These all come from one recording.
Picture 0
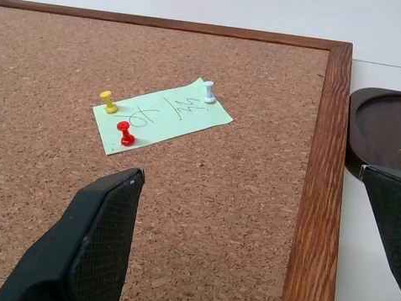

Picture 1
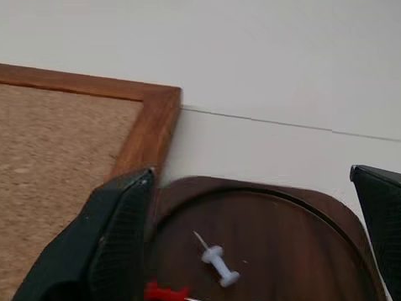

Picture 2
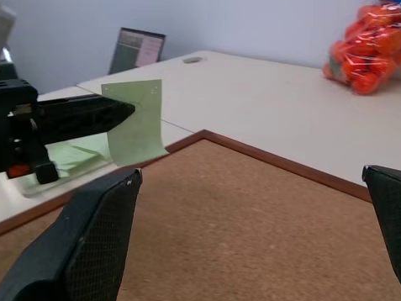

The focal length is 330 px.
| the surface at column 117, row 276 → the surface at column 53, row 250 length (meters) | 0.023 |
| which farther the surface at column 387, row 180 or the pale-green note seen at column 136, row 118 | pale-green note seen at column 136, row 118 |
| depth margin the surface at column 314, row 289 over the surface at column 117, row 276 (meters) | 0.125 |
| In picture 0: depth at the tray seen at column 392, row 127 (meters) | 0.188 |
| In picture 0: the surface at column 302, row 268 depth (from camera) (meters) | 0.124 |
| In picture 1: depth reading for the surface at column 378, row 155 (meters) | 0.189 |
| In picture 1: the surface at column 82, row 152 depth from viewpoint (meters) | 0.154 |
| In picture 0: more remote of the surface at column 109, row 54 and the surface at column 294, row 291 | surface at column 109, row 54 |
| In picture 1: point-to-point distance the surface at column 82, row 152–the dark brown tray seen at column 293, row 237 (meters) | 0.100 |
